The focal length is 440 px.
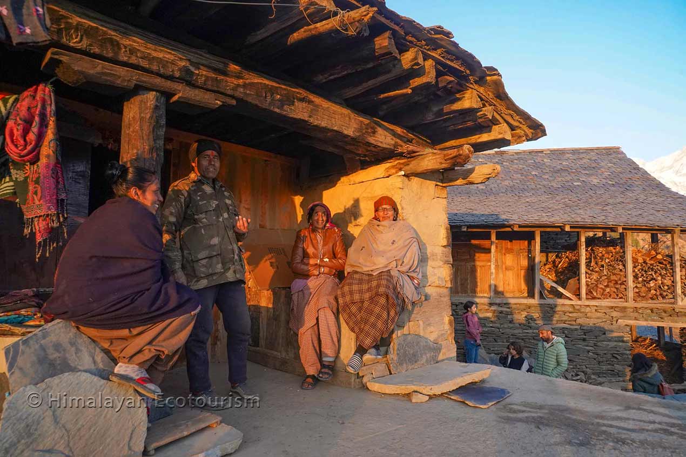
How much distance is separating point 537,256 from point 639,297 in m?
3.48

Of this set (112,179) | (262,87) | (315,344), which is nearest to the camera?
(112,179)

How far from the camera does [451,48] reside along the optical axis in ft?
13.4

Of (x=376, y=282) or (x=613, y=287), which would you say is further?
(x=613, y=287)

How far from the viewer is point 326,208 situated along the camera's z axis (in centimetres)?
475

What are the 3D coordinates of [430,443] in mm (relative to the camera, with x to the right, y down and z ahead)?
(565, 1391, 2861)

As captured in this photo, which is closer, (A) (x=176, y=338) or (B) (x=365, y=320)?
(A) (x=176, y=338)

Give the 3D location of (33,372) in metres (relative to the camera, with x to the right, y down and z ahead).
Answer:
(-1.45, 0.67, 2.06)

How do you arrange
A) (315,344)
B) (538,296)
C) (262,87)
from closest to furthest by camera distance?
1. (262,87)
2. (315,344)
3. (538,296)

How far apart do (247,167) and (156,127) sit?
8.02ft

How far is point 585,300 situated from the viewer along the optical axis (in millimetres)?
13109

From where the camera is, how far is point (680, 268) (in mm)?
13938

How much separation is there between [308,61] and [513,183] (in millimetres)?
13760

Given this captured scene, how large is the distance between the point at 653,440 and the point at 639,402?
41.7 inches

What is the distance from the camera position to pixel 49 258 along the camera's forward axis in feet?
12.8

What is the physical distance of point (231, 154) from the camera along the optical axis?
5258 mm

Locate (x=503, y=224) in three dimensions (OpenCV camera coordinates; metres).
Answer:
(4.62, -0.10, 12.74)

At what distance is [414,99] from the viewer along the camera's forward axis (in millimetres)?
4574

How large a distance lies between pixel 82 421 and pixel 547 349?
7335 millimetres

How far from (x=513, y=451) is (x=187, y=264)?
2583 millimetres

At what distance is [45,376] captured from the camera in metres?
2.10

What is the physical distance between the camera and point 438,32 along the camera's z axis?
3932 millimetres

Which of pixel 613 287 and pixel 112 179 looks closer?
pixel 112 179
